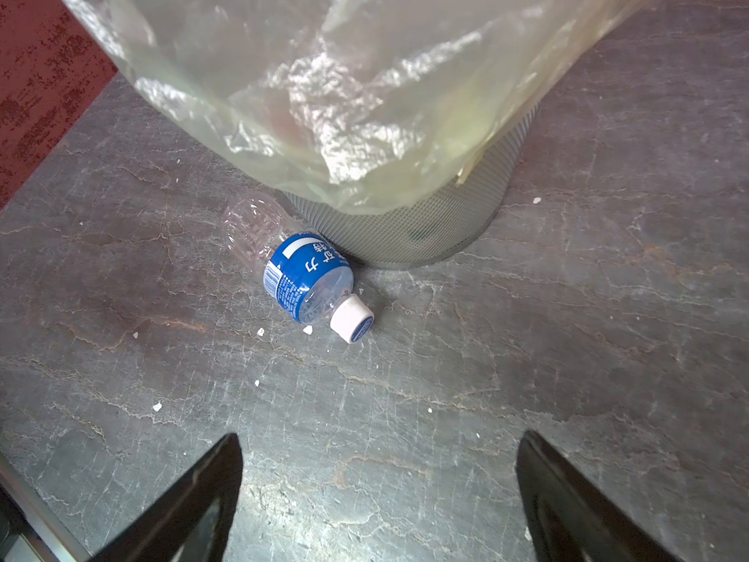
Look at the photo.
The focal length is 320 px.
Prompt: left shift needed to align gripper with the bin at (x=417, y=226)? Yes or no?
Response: no

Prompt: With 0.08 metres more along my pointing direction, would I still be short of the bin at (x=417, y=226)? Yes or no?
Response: yes

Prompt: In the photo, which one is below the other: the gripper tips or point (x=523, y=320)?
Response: the gripper tips

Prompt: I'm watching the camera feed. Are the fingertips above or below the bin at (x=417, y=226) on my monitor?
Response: below

